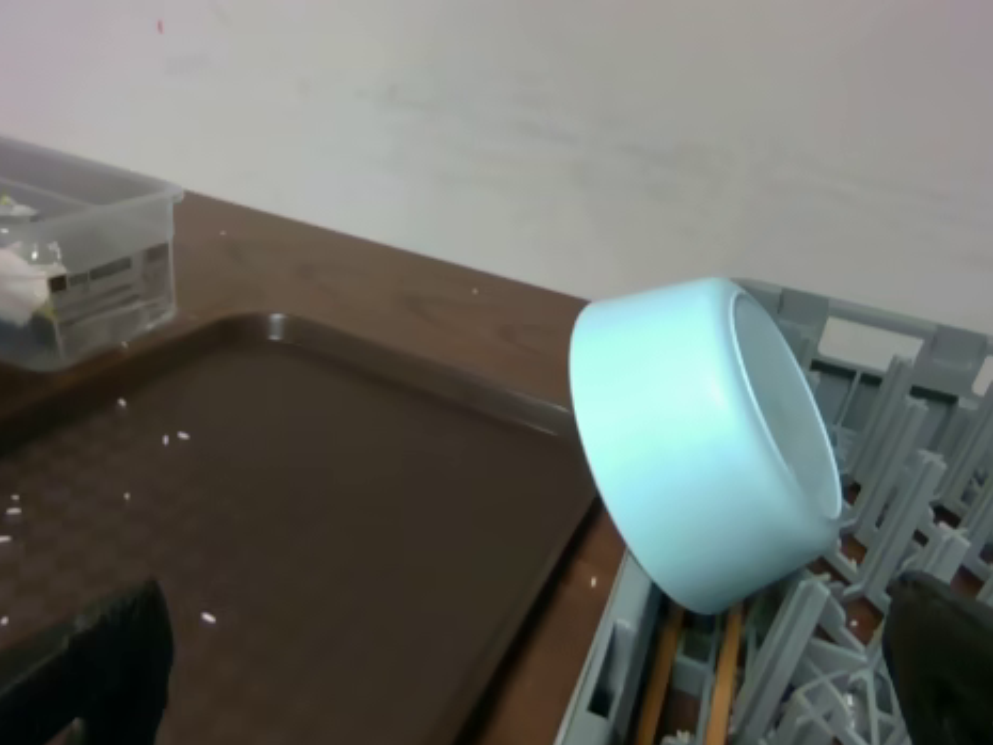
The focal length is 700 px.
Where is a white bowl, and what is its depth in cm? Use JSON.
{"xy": [707, 451], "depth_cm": 19.7}
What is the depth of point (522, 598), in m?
0.319
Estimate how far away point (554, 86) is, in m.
0.580
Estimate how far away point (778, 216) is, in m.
0.556
